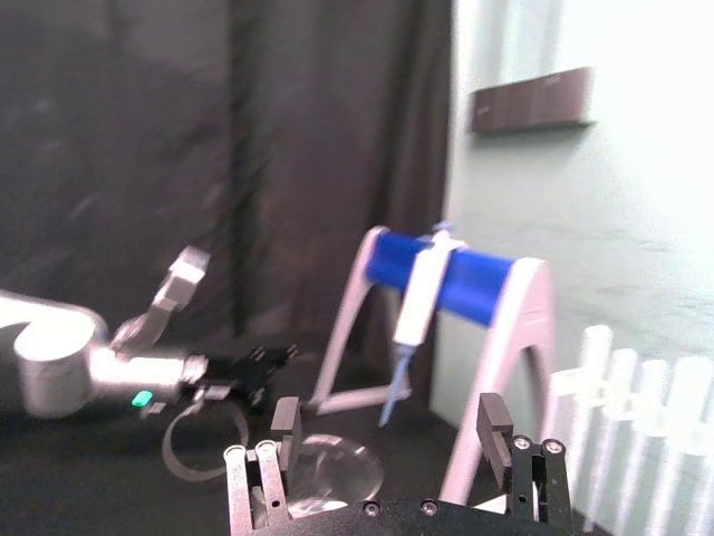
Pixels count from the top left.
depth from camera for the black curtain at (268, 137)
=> 884 millimeters.
